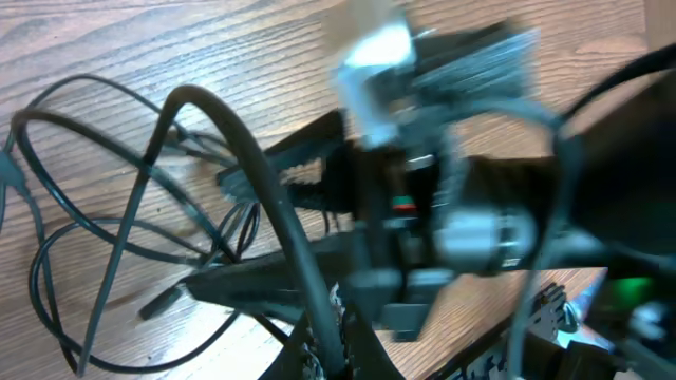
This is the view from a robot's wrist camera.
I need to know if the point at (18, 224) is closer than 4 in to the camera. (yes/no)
no
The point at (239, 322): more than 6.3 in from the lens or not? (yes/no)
yes
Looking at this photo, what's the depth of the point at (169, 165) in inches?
11.7
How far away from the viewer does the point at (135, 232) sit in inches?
11.4
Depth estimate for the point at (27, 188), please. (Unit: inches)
10.0
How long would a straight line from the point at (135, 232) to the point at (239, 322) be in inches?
5.0
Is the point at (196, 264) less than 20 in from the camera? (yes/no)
yes
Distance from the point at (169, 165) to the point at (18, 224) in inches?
4.4
